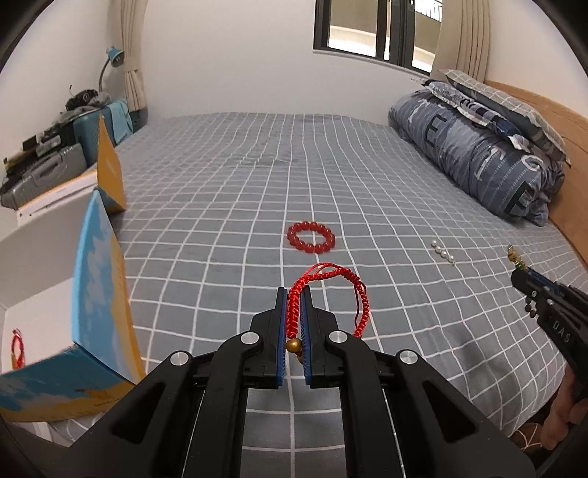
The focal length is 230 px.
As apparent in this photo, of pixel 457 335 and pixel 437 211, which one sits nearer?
pixel 457 335

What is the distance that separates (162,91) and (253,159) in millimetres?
897

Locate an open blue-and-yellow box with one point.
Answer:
(95, 294)

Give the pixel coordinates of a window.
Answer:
(375,29)

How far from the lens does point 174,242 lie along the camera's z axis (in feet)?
1.037

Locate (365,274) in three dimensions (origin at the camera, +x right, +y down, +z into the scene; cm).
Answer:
(9.8, 4.4, 29.1)

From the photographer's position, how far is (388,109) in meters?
1.027

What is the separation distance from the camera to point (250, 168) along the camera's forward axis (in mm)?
592

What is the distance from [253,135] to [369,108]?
0.676 meters

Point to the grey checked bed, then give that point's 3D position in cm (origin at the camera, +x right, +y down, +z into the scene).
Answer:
(220,220), at (-12.3, -3.6, 37.3)

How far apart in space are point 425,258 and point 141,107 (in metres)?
1.421

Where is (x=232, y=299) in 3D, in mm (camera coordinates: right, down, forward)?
(-69, 66, 249)

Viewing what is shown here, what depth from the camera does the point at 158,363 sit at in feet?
0.573

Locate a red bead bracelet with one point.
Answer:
[311,238]

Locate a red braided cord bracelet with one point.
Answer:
(330, 275)

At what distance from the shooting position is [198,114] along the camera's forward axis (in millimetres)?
1029

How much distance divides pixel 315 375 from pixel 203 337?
186 millimetres

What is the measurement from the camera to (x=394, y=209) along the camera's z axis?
0.453 meters

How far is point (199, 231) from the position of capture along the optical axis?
344mm

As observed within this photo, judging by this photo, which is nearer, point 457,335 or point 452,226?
point 457,335

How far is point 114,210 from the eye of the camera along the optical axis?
0.356m

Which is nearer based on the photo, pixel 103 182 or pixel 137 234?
pixel 103 182
